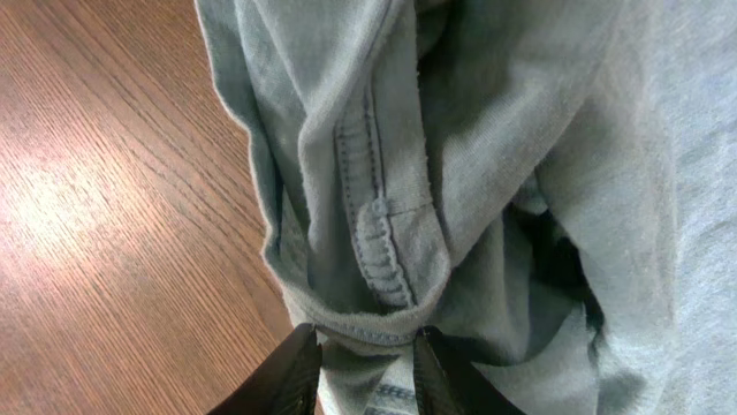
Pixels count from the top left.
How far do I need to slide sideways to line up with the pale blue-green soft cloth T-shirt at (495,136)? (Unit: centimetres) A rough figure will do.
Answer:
3 centimetres right.
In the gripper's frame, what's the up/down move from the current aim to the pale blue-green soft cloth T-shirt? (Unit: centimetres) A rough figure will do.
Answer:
5 centimetres up.
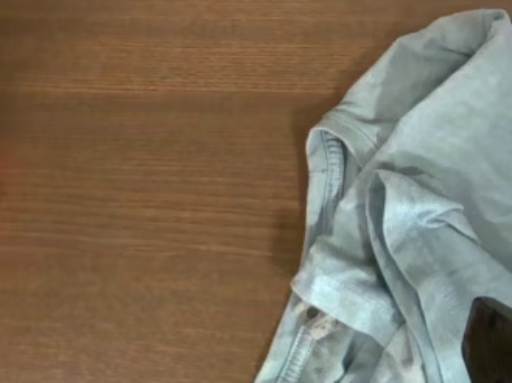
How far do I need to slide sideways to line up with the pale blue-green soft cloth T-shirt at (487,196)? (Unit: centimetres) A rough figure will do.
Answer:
15 centimetres right.
